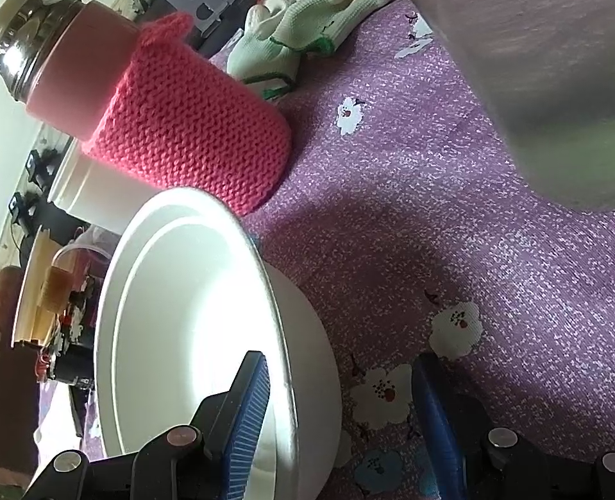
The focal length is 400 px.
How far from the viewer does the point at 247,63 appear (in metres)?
0.260

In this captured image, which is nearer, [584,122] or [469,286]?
[584,122]

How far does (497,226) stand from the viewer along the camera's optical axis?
123 millimetres

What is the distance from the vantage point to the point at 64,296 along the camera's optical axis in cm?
26.0

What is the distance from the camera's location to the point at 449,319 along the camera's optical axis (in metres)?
0.124

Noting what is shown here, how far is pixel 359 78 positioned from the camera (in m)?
0.207

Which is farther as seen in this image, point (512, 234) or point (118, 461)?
point (512, 234)

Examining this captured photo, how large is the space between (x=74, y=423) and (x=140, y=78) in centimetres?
38.8

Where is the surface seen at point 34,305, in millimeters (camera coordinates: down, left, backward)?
(52, 282, -332)

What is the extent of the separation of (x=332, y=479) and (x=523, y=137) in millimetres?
133

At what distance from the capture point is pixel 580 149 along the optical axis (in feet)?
0.265

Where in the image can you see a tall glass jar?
(567, 41)

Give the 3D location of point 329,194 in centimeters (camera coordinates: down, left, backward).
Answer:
(-2.7, -1.1, -18.9)

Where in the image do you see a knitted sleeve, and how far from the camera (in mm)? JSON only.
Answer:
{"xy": [190, 131], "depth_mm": 184}

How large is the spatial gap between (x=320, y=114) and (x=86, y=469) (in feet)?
0.675

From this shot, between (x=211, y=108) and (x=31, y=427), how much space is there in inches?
60.38

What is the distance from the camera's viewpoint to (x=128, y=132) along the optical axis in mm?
171

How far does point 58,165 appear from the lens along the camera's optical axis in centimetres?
131.9

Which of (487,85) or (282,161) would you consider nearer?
(487,85)
